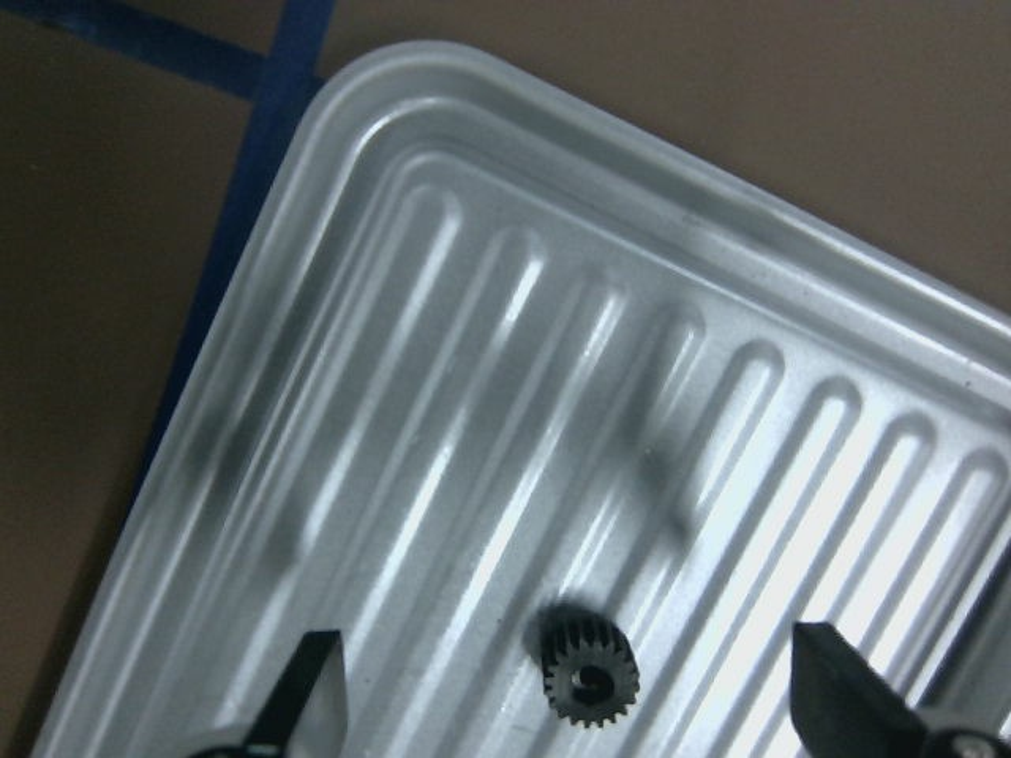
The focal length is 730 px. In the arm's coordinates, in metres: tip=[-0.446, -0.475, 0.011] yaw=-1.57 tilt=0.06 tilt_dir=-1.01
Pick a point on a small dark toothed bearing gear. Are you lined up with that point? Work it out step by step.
Small dark toothed bearing gear: pixel (588, 662)
Where the gripper would land: (558, 628)
Error right in the picture ≈ 0.007 m
Error up in the picture ≈ -0.007 m
Picture right, in the arm's axes = (cos(yaw), sin(yaw)) = (cos(-1.57), sin(-1.57)) = (0.001, -1.000)
Picture up, in the arm's axes = (-sin(yaw), cos(yaw)) = (1.000, 0.001)
Move = error right · picture right + error up · picture up = 0.007 · (0.001, -1.000) + (-0.007) · (1.000, 0.001) = (-0.007, -0.007) m
Target = tip + move = (-0.446, -0.475) + (-0.007, -0.007) = (-0.453, -0.482) m
Distance to move = √((-0.007)² + (-0.007)²) = 0.010 m
Lined up (within 0.02 m)? 0.010 < 0.02, so yes
